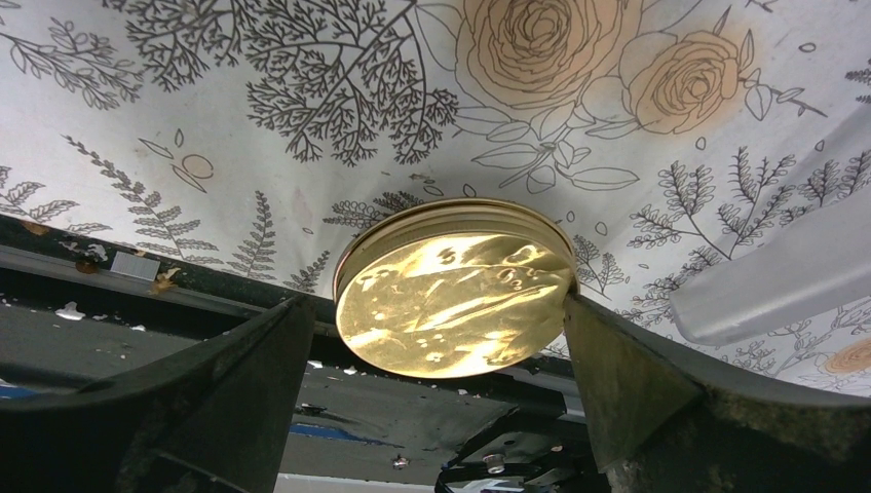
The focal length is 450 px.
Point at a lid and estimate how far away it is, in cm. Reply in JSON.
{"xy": [453, 293], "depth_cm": 13.6}
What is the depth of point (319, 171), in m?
0.118
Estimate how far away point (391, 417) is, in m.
0.226
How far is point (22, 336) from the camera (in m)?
0.153
